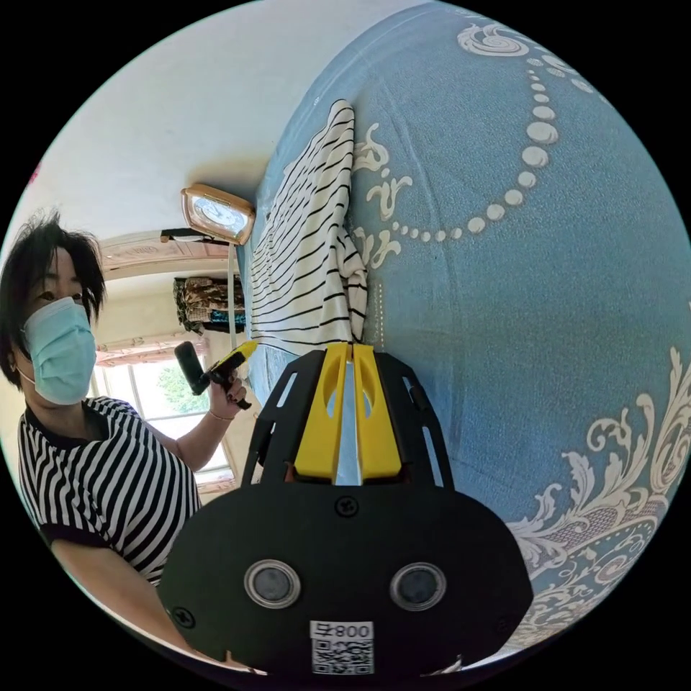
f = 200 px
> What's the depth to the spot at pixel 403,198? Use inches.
6.1 in, roughly.
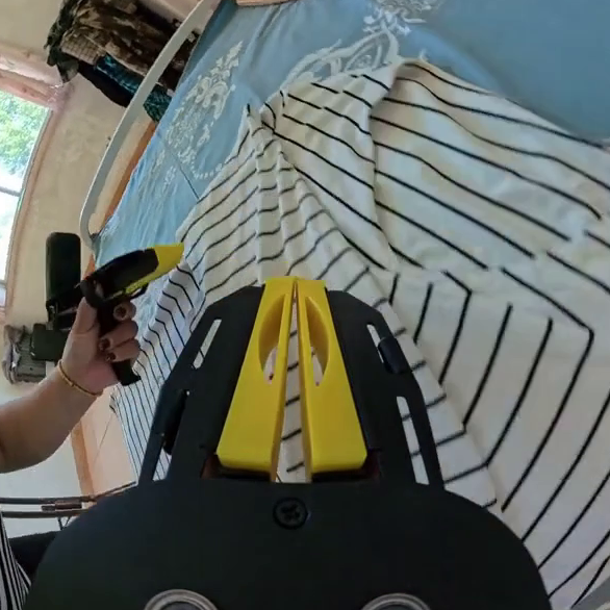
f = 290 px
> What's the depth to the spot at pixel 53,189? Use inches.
92.8 in, roughly.
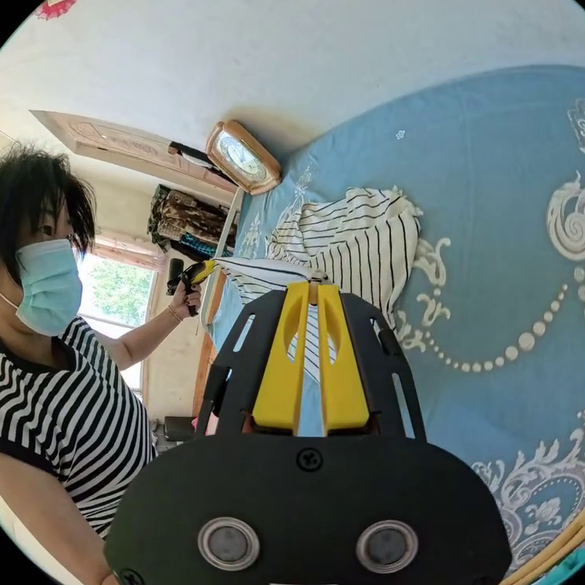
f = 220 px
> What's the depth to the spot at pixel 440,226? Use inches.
12.7 in, roughly.
